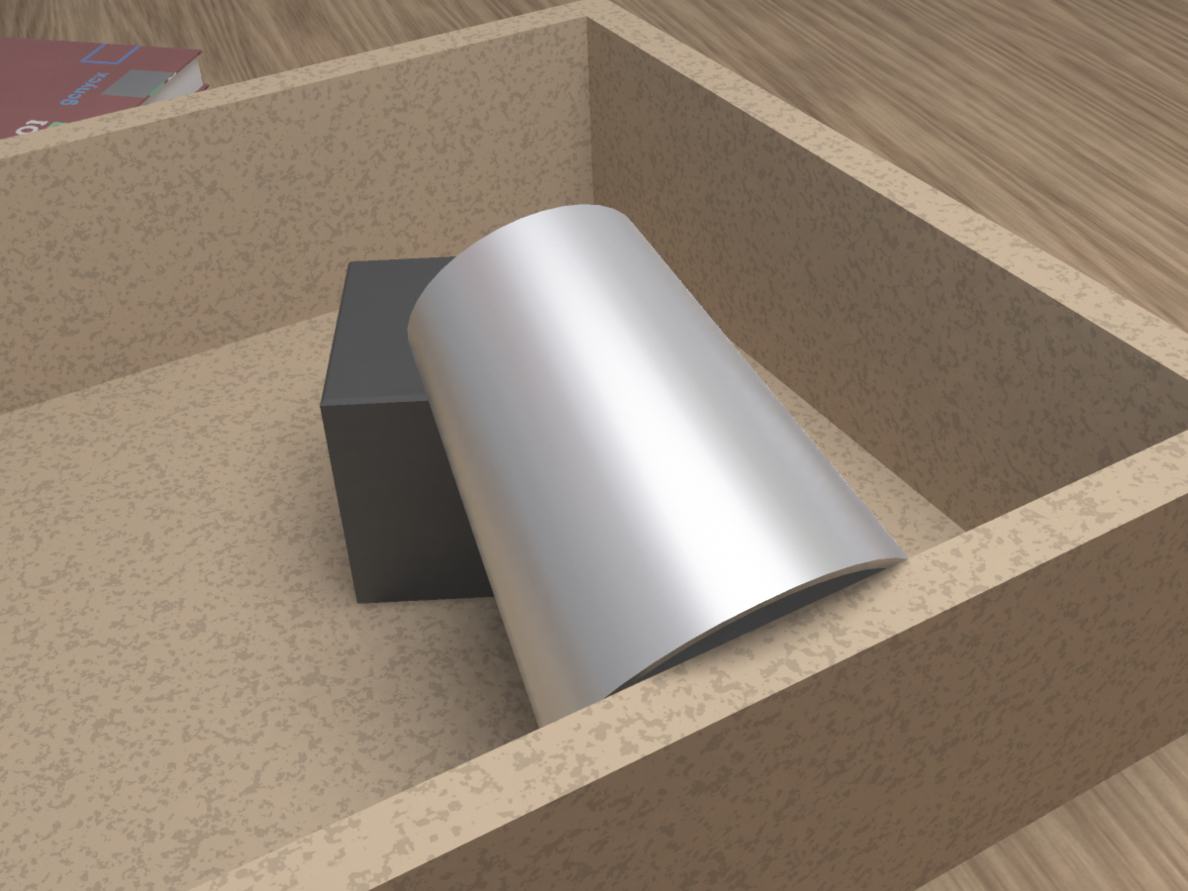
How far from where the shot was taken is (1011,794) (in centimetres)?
26.1

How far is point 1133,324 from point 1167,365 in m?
0.01

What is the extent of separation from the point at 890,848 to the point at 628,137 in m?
0.24

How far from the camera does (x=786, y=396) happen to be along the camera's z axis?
0.38 meters

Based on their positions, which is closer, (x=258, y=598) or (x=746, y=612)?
(x=746, y=612)

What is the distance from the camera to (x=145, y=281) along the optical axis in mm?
389

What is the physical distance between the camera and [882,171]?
0.33 m

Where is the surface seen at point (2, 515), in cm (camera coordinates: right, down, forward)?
(-15.0, 1.8, 35.3)

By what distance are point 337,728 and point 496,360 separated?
0.337 feet

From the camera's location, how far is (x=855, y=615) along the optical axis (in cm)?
21.4

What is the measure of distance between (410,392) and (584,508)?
8.4cm

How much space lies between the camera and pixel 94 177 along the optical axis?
36.7 centimetres

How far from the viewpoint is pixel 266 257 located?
405mm

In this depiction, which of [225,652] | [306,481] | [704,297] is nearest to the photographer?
[225,652]

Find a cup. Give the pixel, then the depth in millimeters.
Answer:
(622, 459), 217 millimeters

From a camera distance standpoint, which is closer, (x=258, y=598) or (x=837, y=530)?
(x=837, y=530)

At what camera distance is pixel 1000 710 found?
0.24 m

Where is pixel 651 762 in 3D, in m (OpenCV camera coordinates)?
(0.008, 0.044, 0.195)
